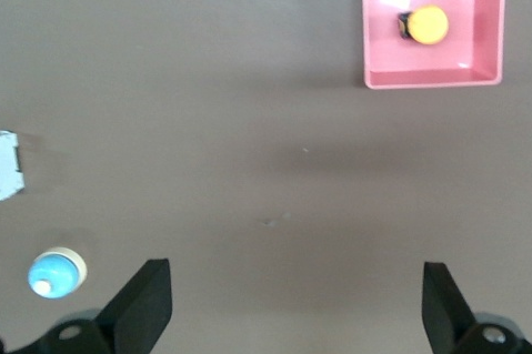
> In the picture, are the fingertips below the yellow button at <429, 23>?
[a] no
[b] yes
[b] yes
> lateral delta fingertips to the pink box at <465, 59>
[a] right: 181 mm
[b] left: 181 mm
[a] right: 181 mm
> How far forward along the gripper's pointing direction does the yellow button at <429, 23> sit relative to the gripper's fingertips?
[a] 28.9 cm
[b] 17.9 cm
[a] 28.9 cm
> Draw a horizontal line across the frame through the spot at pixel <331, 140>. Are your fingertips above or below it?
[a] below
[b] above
[a] below
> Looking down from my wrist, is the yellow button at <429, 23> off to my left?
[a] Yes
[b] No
[b] No
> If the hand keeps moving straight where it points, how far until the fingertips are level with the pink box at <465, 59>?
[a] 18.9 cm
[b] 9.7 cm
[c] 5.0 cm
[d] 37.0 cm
[d] 37.0 cm
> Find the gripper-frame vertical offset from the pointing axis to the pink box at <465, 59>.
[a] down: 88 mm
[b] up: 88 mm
[b] up: 88 mm
